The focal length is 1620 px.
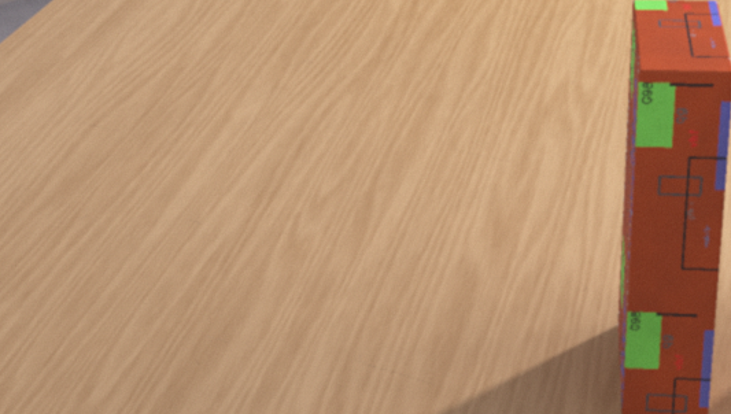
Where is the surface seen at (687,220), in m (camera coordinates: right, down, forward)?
(0.136, 0.005, 0.690)

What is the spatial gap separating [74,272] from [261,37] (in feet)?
1.197

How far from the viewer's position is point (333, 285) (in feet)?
2.819

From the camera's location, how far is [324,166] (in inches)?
39.09

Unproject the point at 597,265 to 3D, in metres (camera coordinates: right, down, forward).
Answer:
(0.124, 0.031, 0.872)

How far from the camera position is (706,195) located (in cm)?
68.4

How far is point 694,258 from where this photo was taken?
2.289ft

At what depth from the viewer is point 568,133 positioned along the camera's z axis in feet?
3.371

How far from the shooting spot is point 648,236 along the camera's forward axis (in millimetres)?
696

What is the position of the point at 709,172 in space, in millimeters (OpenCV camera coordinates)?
(143, -15, 679)

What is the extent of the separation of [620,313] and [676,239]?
9.9cm

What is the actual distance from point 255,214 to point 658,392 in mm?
295

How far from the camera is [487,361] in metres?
0.789

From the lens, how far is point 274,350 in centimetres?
80.3

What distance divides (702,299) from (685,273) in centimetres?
1.5

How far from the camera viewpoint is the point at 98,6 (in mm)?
1271
